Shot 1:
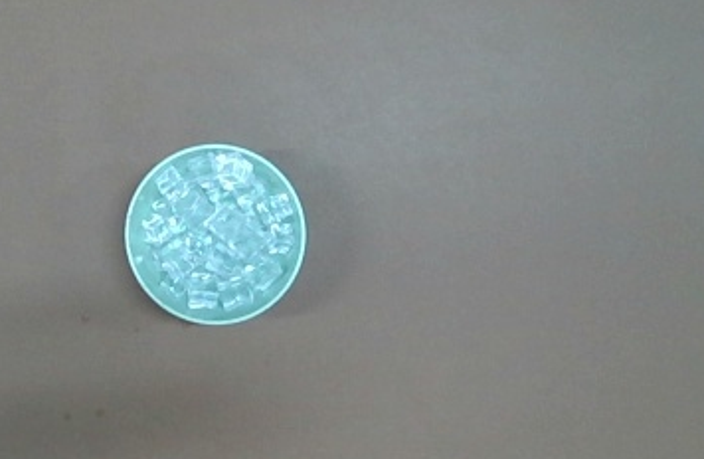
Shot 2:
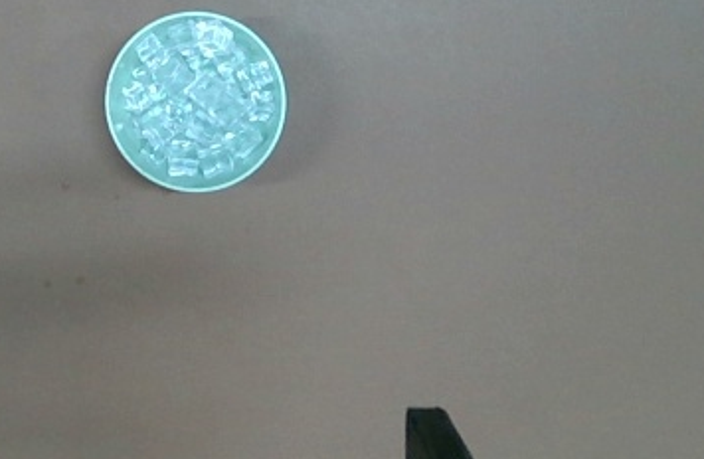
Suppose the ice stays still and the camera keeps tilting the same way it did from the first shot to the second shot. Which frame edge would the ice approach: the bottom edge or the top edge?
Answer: the top edge
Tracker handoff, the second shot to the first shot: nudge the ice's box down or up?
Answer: down
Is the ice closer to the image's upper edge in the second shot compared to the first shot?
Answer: yes
